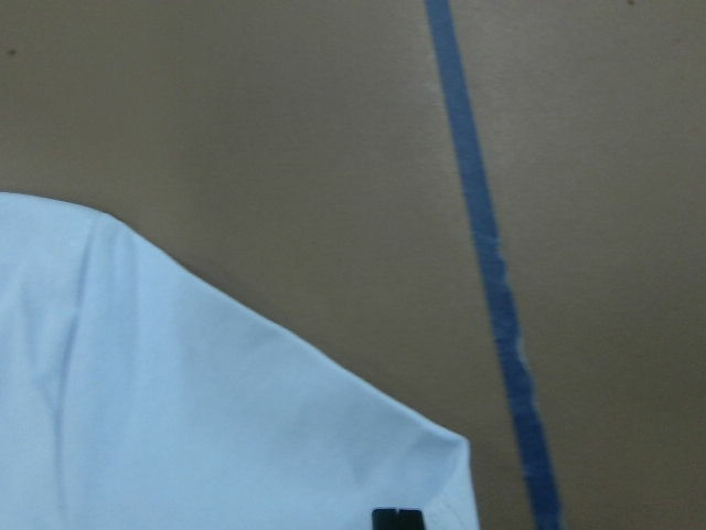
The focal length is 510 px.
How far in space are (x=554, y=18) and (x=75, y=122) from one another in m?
0.23

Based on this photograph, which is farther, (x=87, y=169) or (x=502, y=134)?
(x=87, y=169)

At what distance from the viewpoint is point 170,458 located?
20.7 centimetres

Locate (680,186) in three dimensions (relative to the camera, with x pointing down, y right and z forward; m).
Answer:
(-0.029, 0.123, 0.191)

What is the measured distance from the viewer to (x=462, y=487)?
0.18 meters

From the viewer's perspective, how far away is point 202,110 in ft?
0.78

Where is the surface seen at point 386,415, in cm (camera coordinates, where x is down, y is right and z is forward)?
(5.8, 1.2, 19.4)

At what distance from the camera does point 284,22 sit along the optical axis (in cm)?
24.0

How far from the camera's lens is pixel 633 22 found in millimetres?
208

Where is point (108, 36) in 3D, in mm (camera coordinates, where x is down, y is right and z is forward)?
(-115, -124, 258)

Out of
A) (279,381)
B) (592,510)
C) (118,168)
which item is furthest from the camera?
(118,168)

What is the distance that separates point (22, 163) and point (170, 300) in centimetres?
11.1

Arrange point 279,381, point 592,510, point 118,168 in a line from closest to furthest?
point 592,510 < point 279,381 < point 118,168

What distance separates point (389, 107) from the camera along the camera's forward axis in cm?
22.1

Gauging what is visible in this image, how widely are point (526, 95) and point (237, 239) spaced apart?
136mm

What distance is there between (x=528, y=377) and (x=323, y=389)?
78 millimetres

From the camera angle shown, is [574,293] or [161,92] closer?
[574,293]

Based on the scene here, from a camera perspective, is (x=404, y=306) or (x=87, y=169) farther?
(x=87, y=169)

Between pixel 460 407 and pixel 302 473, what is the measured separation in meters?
0.07

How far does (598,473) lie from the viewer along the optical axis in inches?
6.97

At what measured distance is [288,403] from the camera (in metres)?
0.20

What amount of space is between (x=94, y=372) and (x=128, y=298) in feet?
0.11

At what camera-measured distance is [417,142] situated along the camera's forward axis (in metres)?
0.21
